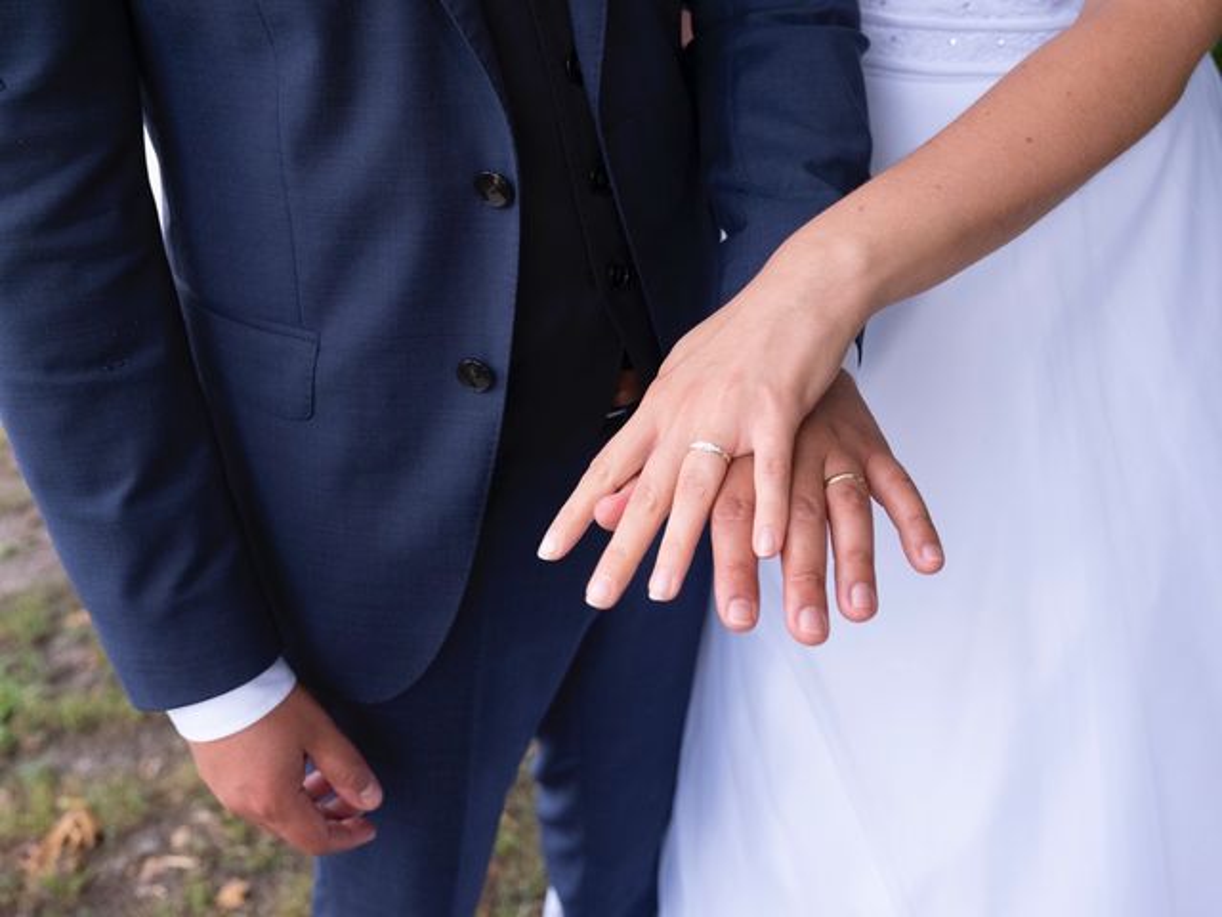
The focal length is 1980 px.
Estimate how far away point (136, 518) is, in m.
1.360
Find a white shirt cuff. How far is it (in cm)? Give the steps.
Pixel: (235, 705)
Edges: (178, 732), (294, 677)
Span in the image = √((294 - 178)² + (732 - 677)²) = 128 px
Actual span ≈ 9.3 cm
Depth = focal length · actual span / span in the image = 1980 · 9.3 / 128 = 143.9 cm
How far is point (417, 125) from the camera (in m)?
1.334
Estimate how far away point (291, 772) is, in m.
1.473
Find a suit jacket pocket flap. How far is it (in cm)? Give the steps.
Pixel: (254, 363)
Edges: (188, 329), (312, 392)
Span in the image = √((312 - 188)² + (392 - 329)²) = 139 px
Actual span ≈ 10.1 cm
Depth = focal length · actual span / span in the image = 1980 · 10.1 / 139 = 143.9 cm
